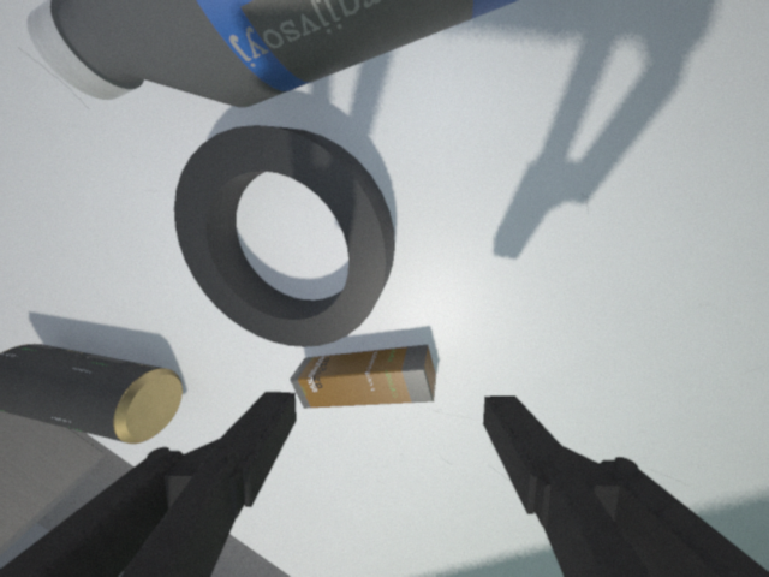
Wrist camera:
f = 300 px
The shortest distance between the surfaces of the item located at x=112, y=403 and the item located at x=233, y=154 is 3.9 inches.
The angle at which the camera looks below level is 62°.
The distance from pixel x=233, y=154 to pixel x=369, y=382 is 5.2 inches.
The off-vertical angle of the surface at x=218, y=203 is 1°.
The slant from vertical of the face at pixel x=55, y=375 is 24°.
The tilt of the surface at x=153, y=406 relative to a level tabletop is 90°.
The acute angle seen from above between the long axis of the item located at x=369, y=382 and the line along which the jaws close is 16°.
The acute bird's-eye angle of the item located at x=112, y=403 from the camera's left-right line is 2°.
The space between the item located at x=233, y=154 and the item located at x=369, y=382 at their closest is 0.9 inches.
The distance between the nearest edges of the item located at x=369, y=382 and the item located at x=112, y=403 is 4.4 inches.
